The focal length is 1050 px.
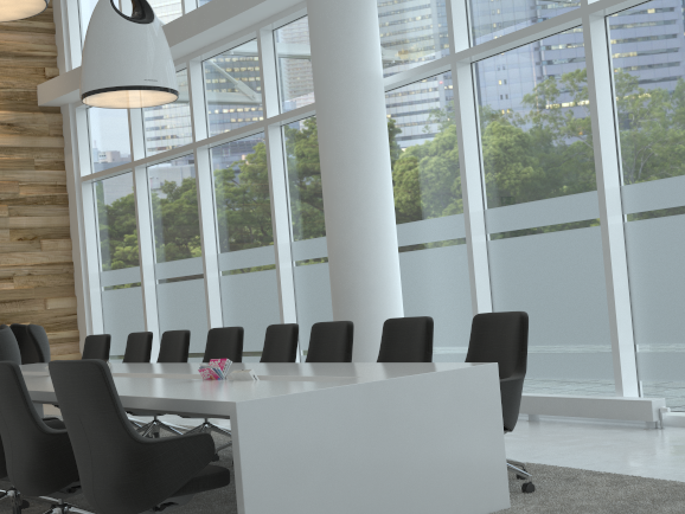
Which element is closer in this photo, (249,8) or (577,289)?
(577,289)

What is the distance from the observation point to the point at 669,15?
7.52 m

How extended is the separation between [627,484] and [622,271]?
2.79 m

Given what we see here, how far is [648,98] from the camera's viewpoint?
7.72 m

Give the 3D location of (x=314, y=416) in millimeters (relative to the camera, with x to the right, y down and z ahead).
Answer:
(-120, 693, 4571)

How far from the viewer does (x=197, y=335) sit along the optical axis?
44.6 feet

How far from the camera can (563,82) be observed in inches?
332

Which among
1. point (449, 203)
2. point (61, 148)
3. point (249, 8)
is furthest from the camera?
point (61, 148)

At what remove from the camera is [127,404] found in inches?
206

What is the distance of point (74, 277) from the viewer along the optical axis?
15651 millimetres

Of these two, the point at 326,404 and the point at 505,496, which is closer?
the point at 326,404

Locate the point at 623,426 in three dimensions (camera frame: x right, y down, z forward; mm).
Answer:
(2076, 1255, 7648)

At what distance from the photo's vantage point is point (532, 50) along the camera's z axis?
8.71 m

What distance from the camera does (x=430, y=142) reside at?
389 inches

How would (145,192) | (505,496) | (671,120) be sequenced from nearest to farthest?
(505,496) < (671,120) < (145,192)

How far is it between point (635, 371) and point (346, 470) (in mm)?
3975

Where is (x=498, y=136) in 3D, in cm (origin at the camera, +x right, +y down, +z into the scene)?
(136, -105, 911)

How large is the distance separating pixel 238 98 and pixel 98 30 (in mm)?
3343

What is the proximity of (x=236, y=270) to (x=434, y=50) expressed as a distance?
426 cm

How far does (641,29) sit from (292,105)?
16.0ft

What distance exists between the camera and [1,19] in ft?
22.5

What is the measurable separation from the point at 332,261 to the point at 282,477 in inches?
209

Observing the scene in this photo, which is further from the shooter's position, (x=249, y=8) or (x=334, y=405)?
(x=249, y=8)
